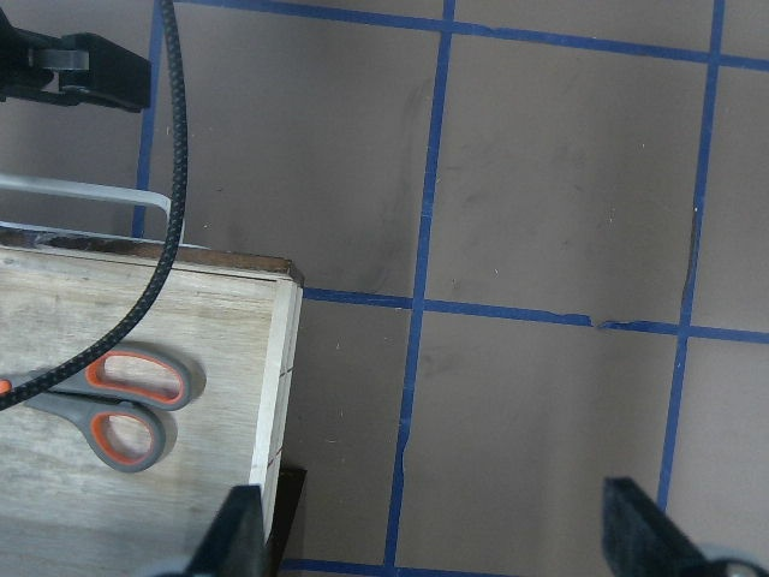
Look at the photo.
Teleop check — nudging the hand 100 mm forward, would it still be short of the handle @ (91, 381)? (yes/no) yes
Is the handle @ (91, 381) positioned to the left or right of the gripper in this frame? left
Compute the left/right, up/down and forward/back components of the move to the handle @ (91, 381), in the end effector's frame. 202 mm left, 24 mm down, 196 mm forward
